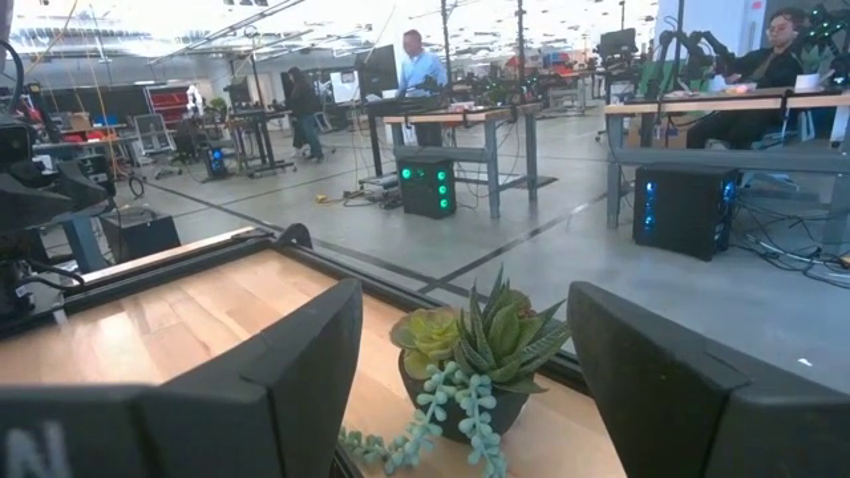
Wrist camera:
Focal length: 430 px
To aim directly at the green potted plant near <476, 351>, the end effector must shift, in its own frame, down.
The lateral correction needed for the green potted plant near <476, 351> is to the right.
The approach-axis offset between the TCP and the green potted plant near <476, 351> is 0.15 m.
